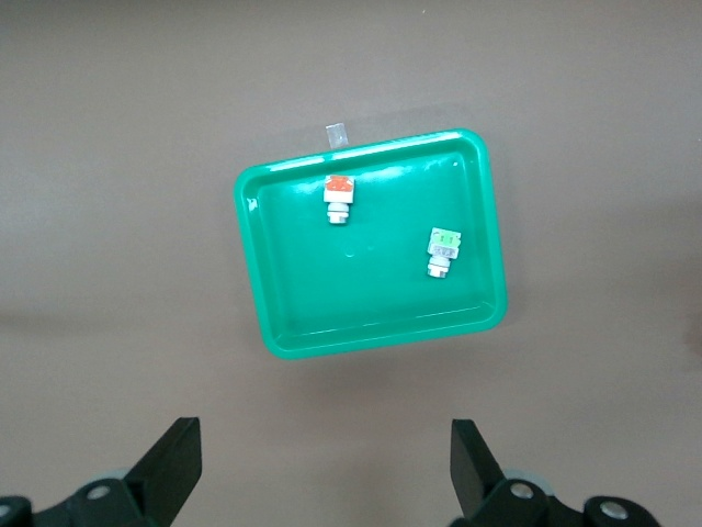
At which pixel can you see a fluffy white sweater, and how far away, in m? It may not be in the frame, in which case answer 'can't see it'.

can't see it

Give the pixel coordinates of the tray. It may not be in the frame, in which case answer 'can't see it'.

<373, 298>

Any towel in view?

no

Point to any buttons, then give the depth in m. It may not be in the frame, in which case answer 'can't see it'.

<341, 198>, 0.55 m

